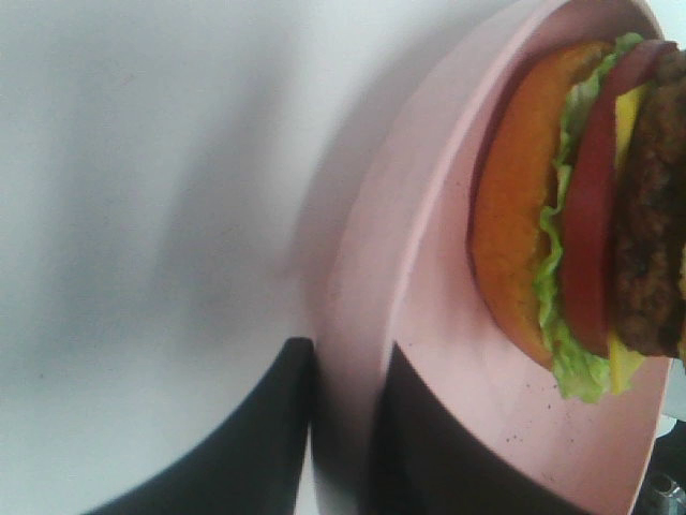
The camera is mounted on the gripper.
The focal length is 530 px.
<question>What is the Euclidean distance between the burger at [584, 205] and the spot at [548, 445], in m? Round it.</question>
<answer>0.10 metres.</answer>
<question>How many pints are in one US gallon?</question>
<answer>Eight pints</answer>
<question>From where this photo was taken, how far away is the pink plate at [429, 323], in m? Round it.</question>
<answer>0.16 metres.</answer>
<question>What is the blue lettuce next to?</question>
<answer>The lettuce is green, not blue; it is next to the bun.</answer>
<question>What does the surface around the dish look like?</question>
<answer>It is a plain, smooth, light grey surface.</answer>
<question>If I'm looking through this camera, how far away is the burger at [584, 205], in m? Round it.</question>
<answer>0.13 metres.</answer>
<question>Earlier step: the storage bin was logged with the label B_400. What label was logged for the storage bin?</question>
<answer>B_400</answer>
<question>Please report the distance between the lens and the spot at [166, 262]. In m, please. Round it.</question>
<answer>0.11 metres.</answer>
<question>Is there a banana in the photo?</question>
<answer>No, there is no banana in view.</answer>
